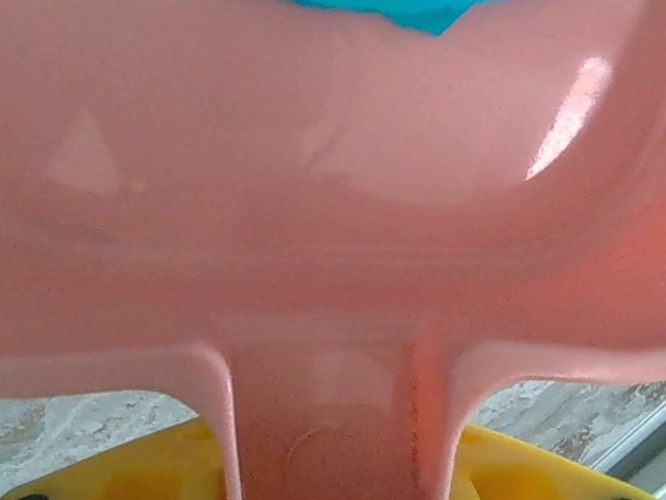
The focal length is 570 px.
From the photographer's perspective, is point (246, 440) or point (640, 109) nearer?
point (246, 440)

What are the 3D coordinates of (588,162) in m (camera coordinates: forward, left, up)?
(0.094, -0.043, 0.015)

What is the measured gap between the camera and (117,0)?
0.080 m

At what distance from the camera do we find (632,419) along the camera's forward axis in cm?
18.2

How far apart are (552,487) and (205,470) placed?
0.041m

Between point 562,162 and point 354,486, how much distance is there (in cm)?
6.2

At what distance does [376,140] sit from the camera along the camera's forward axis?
91 millimetres

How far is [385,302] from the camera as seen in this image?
76 mm

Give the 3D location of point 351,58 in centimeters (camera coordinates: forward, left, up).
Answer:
(8.7, -0.3, 3.0)

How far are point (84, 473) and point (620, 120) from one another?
95 mm

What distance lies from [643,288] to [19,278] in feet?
0.284

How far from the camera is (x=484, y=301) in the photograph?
0.081m

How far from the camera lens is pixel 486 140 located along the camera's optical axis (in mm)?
93

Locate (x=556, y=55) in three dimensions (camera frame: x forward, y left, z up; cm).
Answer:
(9.2, -3.6, 3.2)

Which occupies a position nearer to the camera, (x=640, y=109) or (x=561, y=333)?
(x=561, y=333)

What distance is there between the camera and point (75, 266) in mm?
84

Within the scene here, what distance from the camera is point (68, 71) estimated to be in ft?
0.271

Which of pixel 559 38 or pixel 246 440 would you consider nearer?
pixel 246 440

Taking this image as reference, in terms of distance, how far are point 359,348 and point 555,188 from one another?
50 millimetres

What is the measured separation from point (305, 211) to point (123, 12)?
0.040 meters

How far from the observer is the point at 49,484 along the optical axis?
6.6 cm
